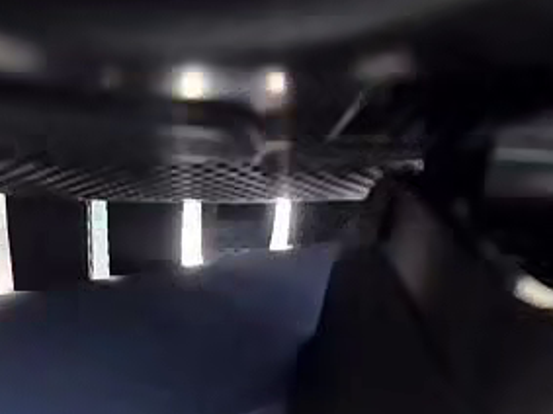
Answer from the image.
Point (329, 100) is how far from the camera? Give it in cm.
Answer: 5.4 centimeters.
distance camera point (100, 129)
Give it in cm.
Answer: 5.6 centimeters.
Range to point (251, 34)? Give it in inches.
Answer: 2.0 inches.
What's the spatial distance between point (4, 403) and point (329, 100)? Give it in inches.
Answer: 2.1 inches.
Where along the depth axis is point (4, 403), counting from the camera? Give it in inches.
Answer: 2.7 inches.
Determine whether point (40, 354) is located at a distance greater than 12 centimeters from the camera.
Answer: No.
